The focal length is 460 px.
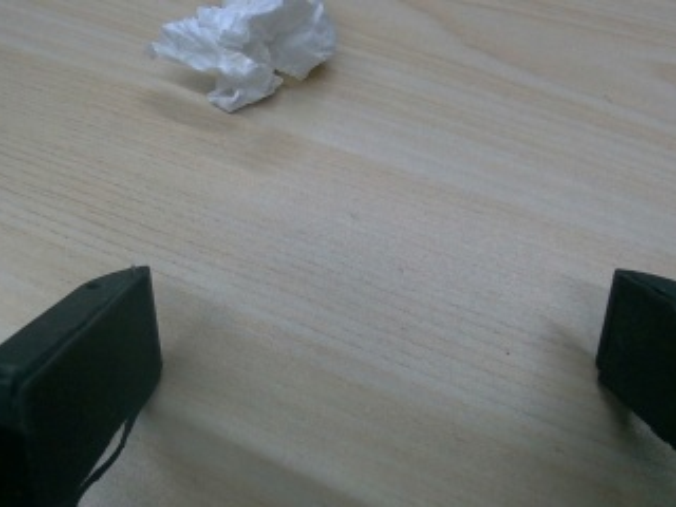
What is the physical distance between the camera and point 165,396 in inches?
3.77

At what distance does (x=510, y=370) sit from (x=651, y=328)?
0.03 m

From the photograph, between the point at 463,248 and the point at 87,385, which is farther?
the point at 463,248

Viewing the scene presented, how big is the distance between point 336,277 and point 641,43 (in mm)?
126

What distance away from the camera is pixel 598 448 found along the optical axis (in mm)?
92

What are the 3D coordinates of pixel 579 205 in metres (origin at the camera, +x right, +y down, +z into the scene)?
(0.062, -0.012, 0.117)

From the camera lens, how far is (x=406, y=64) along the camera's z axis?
140mm

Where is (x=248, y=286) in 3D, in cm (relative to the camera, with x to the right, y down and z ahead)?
(-2.1, 0.8, 10.7)

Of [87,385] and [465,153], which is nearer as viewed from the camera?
[87,385]

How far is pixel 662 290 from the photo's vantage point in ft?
0.24

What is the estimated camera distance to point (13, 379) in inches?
2.00

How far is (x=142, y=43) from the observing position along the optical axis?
14.4cm

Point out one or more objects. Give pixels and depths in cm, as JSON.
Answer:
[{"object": "tissue", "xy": [250, 43], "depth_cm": 11.5}]

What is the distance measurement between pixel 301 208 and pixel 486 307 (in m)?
0.05

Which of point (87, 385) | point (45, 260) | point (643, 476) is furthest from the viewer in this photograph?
point (45, 260)

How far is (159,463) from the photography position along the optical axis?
0.295 ft

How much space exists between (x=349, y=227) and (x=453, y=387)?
0.146 ft

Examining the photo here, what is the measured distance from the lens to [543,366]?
0.10 metres
